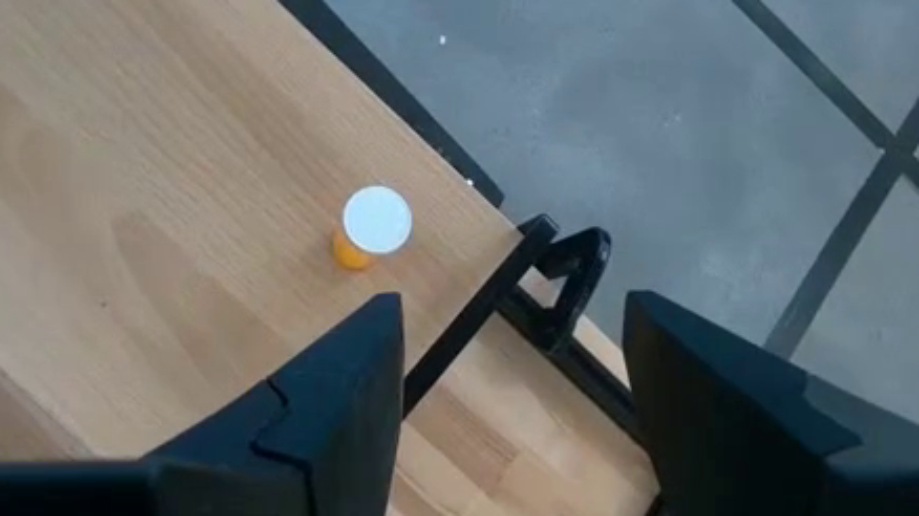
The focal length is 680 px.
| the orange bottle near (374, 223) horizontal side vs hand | left |
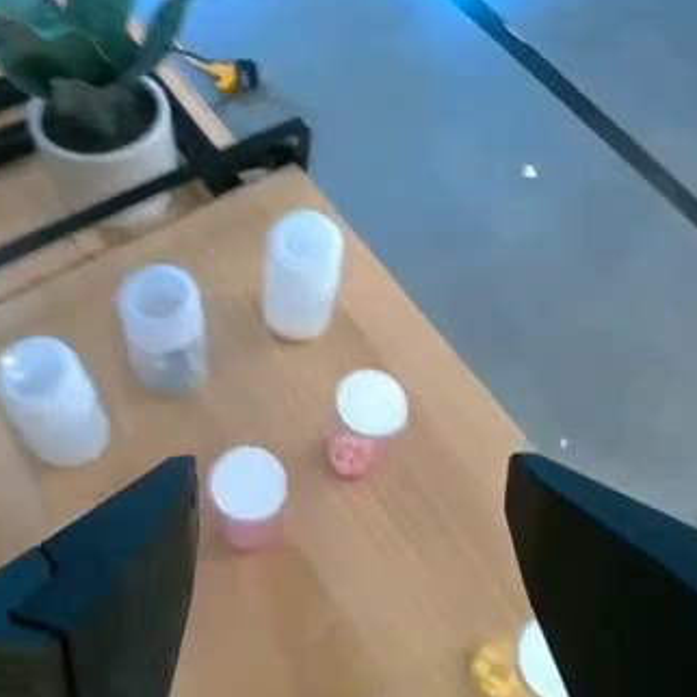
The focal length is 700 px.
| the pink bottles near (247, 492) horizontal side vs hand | left |
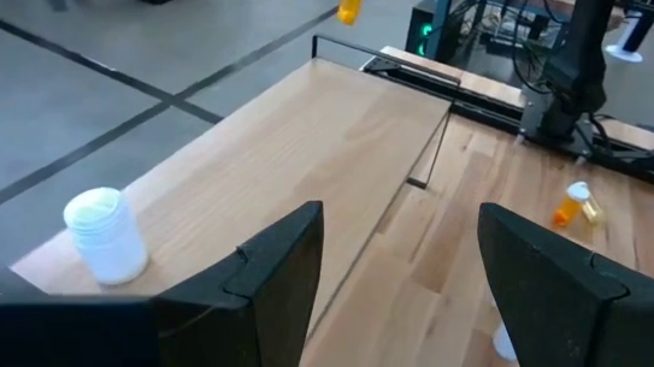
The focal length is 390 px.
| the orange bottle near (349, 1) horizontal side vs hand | left |
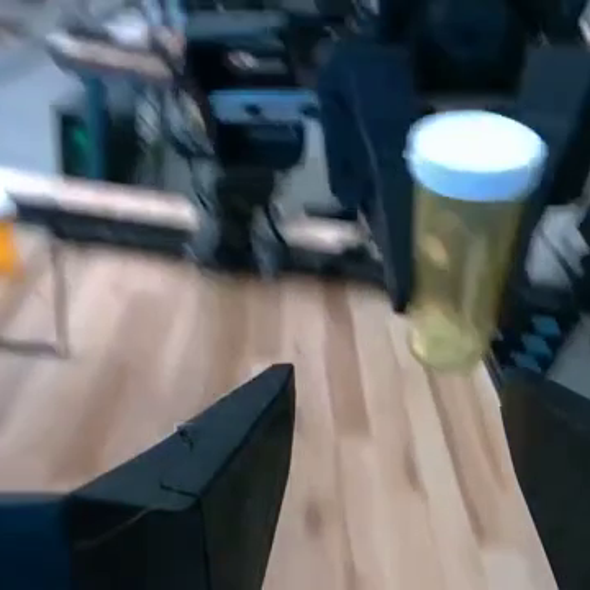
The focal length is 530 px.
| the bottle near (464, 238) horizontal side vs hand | right |
